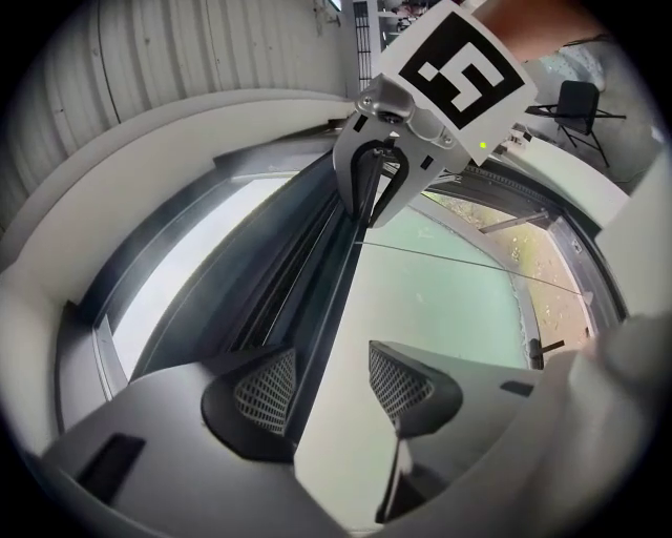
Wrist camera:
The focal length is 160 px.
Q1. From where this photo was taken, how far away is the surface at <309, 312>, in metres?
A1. ~0.108 m.

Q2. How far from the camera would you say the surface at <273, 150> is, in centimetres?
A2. ~51.9 cm.

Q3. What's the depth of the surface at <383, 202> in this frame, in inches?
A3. ~6.1 in.

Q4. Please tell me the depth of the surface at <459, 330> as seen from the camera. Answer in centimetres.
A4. ~26.5 cm.

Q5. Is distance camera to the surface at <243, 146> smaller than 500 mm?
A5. No.

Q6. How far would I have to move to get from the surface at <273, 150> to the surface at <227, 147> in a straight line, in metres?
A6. ~0.405 m.

